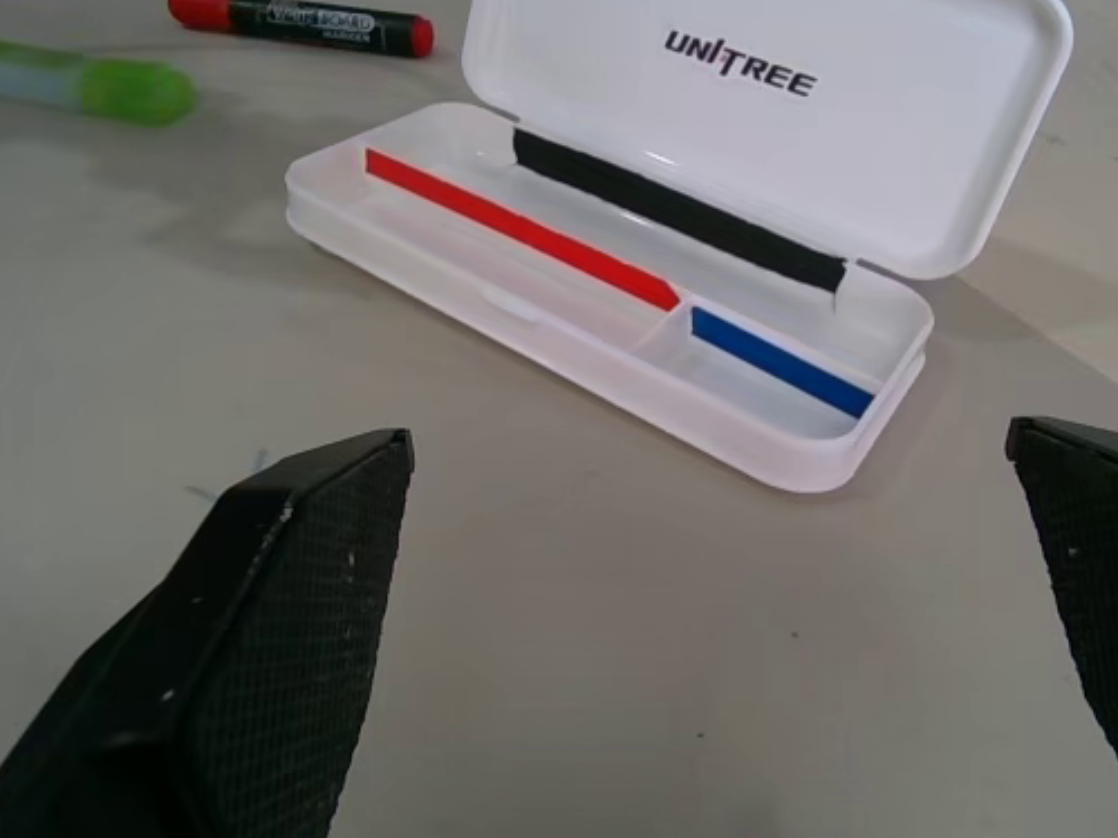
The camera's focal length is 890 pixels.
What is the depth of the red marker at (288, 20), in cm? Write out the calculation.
Physical span ≈ 12.1 cm
Opposite edges: (169, 6), (434, 39)
Span in the image = √((434 - 169)² + (39 - 6)²) = 267 px
Distance = focal length × physical span / span in the image = 890 × 12.1 / 267 = 40.3 cm
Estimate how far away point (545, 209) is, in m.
0.307
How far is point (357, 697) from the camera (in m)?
0.083
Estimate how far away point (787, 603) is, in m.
0.200
